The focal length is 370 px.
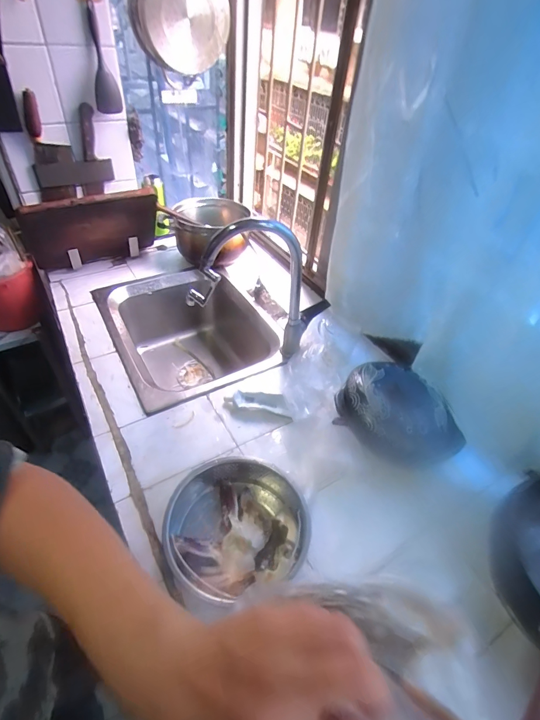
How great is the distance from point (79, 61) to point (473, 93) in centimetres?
97.7

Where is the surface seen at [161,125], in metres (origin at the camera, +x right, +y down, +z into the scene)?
(-0.326, -0.700, 1.094)

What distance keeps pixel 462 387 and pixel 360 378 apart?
17.9 cm

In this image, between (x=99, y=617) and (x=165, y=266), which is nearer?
(x=99, y=617)

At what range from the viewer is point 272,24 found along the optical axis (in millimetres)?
1155

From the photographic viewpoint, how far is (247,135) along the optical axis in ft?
4.11

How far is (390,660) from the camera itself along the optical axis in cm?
27.1

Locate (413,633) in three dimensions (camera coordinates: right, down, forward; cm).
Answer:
(10.4, 19.9, 27.5)

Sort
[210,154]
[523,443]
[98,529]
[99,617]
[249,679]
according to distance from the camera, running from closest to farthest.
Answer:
[249,679] → [99,617] → [98,529] → [523,443] → [210,154]

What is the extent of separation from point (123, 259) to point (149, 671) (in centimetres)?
111.1

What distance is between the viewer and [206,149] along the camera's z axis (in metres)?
1.26

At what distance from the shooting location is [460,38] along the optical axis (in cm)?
56.5

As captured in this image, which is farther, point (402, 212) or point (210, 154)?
point (210, 154)

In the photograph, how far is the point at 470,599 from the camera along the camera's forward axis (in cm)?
58.6

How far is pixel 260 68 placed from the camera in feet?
3.97

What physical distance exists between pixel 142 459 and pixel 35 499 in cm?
40.5

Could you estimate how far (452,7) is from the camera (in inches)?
21.78

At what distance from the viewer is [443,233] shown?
0.68 meters

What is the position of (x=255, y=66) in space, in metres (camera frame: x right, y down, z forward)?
(-0.049, -0.945, 1.187)

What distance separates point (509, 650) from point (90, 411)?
0.80 metres

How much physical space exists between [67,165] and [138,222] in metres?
0.21

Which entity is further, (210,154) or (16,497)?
(210,154)

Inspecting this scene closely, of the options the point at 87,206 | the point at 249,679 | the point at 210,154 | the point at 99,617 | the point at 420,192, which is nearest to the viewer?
the point at 249,679
